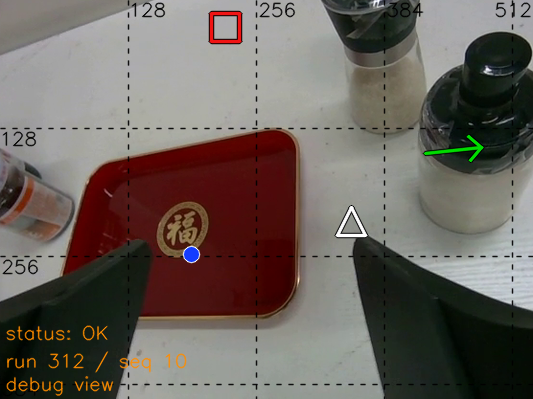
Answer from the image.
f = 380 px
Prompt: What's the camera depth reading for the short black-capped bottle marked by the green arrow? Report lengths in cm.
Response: 17.9 cm.

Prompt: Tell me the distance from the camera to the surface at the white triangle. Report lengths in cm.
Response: 30.1 cm.

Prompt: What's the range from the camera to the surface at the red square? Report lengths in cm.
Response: 46.7 cm.

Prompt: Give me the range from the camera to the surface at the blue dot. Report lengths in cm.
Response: 33.8 cm.

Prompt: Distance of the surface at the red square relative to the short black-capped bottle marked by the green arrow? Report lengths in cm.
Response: 37.8 cm.

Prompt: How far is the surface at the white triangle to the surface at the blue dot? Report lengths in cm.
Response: 14.4 cm.

